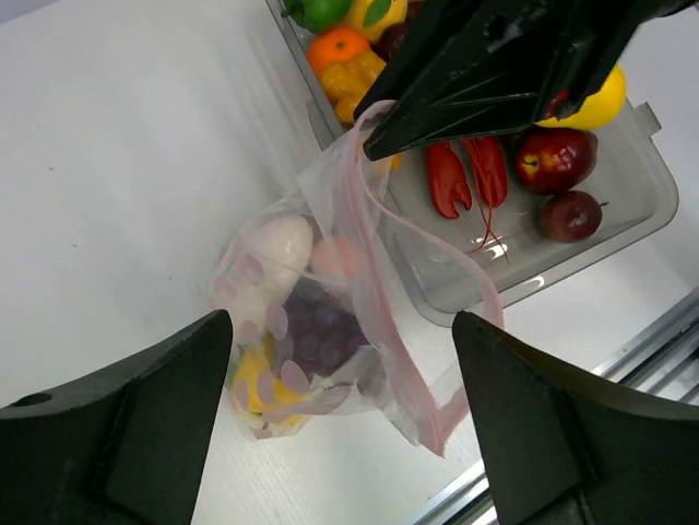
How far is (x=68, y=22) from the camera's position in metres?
0.491

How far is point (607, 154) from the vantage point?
18.61 inches

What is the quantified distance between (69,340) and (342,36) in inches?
16.55

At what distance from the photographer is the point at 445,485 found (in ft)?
1.440

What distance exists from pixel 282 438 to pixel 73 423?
0.398m

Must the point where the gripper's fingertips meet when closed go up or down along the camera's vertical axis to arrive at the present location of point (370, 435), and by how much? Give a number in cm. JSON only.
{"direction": "down", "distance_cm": 15.6}

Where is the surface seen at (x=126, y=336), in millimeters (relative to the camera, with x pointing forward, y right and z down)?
(435, -231, 72)

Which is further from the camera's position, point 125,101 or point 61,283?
point 125,101

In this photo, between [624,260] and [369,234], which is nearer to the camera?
[369,234]

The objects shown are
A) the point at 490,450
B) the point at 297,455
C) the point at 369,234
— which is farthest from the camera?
the point at 297,455

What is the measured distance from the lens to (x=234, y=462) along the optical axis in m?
0.423

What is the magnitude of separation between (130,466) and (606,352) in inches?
20.73

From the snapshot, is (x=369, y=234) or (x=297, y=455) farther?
(x=297, y=455)

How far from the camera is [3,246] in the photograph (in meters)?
0.439

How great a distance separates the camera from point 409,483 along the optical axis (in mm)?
436

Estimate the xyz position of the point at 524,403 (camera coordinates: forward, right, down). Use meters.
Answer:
(0.094, 0.038, 0.030)

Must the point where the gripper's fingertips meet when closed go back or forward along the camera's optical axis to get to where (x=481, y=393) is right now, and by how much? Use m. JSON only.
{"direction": "back", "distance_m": 0.025}

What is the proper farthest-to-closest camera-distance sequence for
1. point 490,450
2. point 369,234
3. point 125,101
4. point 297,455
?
point 125,101 → point 297,455 → point 369,234 → point 490,450

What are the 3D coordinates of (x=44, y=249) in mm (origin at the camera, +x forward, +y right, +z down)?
(443, -323, -17)

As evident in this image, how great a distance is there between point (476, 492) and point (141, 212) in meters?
0.465

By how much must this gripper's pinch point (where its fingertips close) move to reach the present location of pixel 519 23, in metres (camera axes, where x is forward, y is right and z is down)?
(0.003, 0.063, -0.107)

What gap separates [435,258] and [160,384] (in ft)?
1.360

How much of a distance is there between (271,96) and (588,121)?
13.61 inches

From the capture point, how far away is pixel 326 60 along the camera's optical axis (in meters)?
0.436

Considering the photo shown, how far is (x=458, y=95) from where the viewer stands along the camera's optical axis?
0.603ft

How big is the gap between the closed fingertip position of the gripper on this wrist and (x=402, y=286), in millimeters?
327

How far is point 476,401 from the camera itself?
5.01 inches
